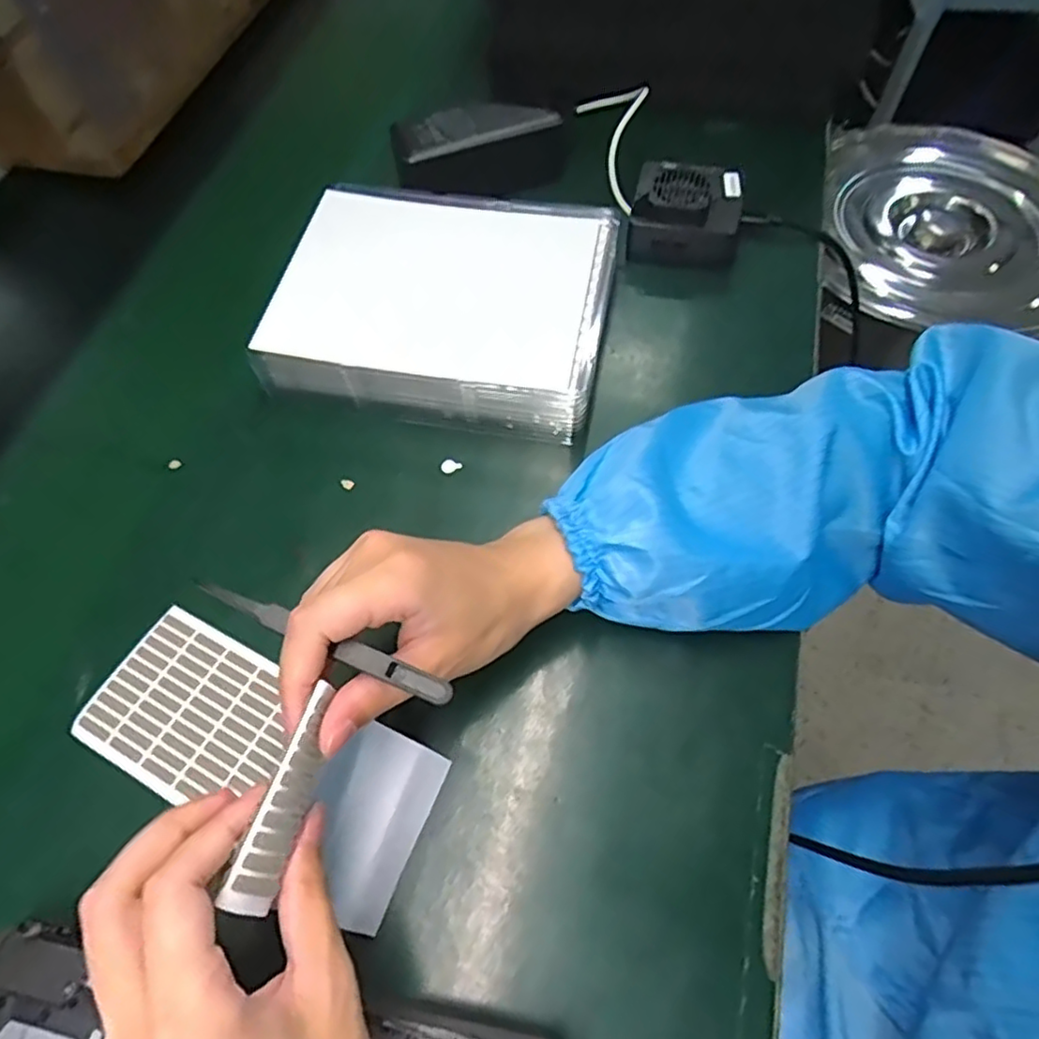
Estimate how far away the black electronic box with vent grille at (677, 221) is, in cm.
48.9
